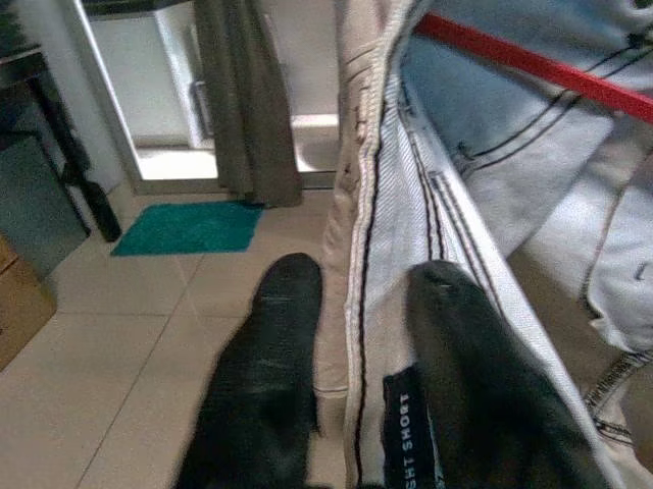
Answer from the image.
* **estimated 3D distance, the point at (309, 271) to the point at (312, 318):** 0.5 in.
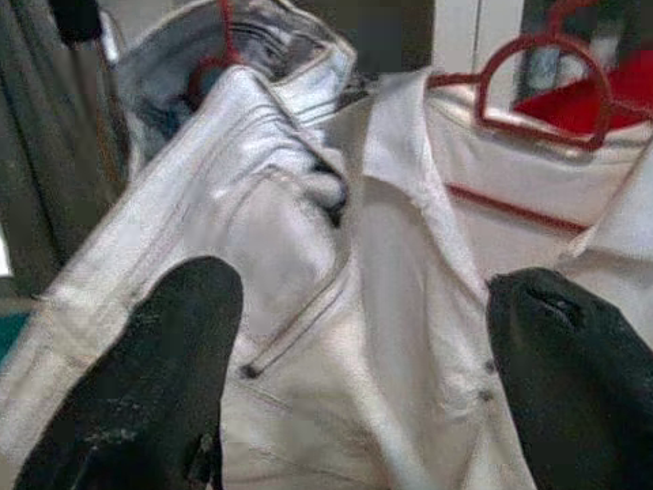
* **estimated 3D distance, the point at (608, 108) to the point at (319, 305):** 8.0 in.
